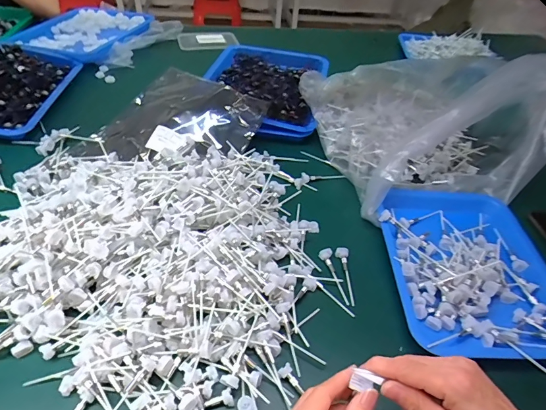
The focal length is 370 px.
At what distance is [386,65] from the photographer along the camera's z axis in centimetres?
80.9

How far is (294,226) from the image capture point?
57.7cm

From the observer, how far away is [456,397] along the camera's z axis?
27.8 cm

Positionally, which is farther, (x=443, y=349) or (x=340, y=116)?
(x=340, y=116)

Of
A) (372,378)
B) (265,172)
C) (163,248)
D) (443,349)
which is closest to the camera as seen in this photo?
(372,378)

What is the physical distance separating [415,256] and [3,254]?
55.8 cm

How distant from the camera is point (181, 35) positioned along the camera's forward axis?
1.115m

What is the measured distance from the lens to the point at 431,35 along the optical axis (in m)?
1.231

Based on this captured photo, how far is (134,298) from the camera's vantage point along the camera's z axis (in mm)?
450

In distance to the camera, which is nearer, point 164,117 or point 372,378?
point 372,378

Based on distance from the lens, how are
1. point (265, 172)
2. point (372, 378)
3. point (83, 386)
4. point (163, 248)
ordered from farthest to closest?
point (265, 172) > point (163, 248) > point (83, 386) > point (372, 378)

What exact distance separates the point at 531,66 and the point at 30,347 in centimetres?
81.6

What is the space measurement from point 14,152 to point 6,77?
0.644ft

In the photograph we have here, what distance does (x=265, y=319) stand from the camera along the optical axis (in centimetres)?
43.6

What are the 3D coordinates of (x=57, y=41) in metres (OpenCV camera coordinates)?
(-0.592, -0.451, 1.035)

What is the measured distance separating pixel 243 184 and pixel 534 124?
55.6 centimetres

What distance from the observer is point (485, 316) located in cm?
47.9

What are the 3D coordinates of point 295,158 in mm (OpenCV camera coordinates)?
(45, -92, 733)

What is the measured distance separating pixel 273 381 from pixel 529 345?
1.039ft

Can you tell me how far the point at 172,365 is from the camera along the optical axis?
0.407 meters

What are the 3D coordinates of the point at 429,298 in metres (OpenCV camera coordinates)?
(0.208, 0.125, 0.486)

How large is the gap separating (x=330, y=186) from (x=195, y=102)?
309 millimetres

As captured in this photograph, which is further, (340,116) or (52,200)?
(340,116)
